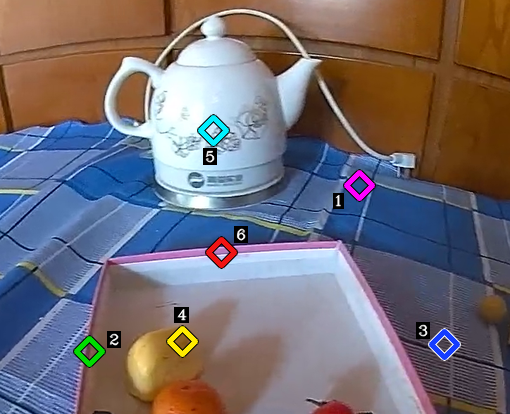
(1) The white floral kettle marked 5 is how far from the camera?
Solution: 419 millimeters
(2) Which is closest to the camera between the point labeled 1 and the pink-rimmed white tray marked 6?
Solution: The pink-rimmed white tray marked 6
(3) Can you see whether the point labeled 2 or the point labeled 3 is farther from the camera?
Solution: The point labeled 3
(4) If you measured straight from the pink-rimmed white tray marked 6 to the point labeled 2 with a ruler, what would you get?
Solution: 128 millimeters
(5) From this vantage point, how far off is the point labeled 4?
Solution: 247 millimeters
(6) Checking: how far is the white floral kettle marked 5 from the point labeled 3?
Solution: 282 millimeters
